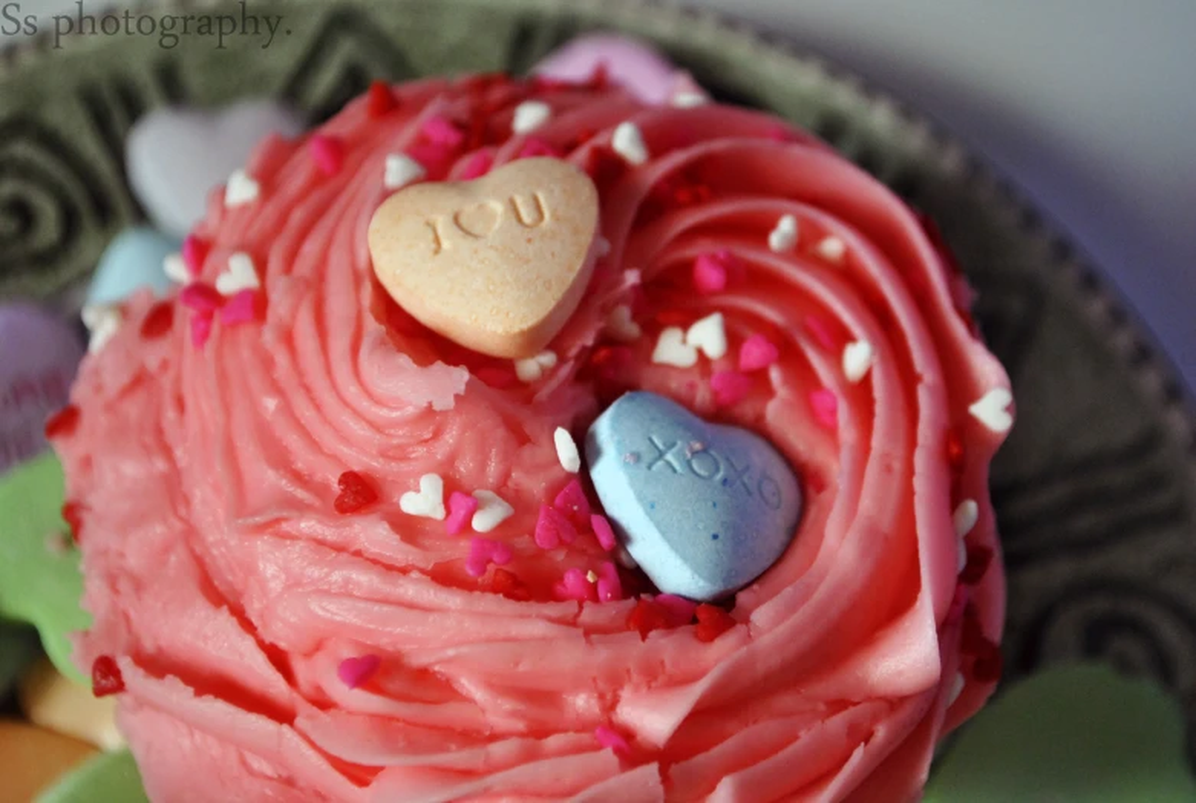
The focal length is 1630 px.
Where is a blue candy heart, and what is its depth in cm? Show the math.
Pixel: (691, 495)
Endpoints: (598, 420), (775, 561)
Size in the image = sqrt((775 - 598)^2 + (561 - 420)^2) = 226 px
Physical size: about 1.8 cm
Distance = focal length * physical size / size in the image = 1630 * 1.8 / 226 = 13.0 cm
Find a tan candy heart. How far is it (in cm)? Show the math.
Pixel: (492, 253)
Endpoints: (375, 272), (596, 238)
Size in the image = sqrt((596 - 375)^2 + (272 - 238)^2) = 224 px
Physical size: about 1.8 cm
Distance = focal length * physical size / size in the image = 1630 * 1.8 / 224 = 13.1 cm
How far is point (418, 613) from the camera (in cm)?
12.3
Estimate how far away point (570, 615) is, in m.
0.123
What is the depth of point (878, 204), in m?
0.146
